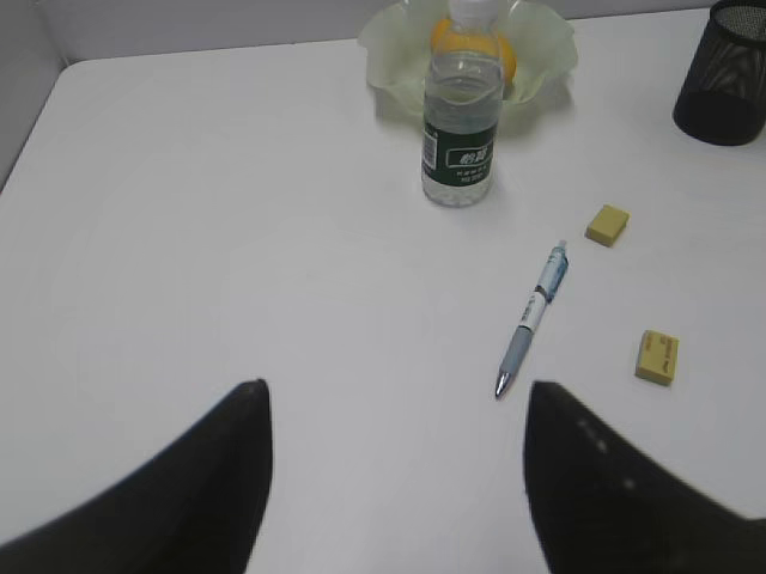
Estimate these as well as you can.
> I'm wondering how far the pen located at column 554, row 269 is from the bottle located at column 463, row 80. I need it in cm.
~15.4 centimetres
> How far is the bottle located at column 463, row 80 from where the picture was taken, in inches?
16.5 inches, roughly.
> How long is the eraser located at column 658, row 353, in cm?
My estimate is 3.3 centimetres.
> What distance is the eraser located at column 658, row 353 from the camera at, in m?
0.388 metres or so.
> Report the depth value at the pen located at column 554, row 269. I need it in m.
Its depth is about 0.443 metres.
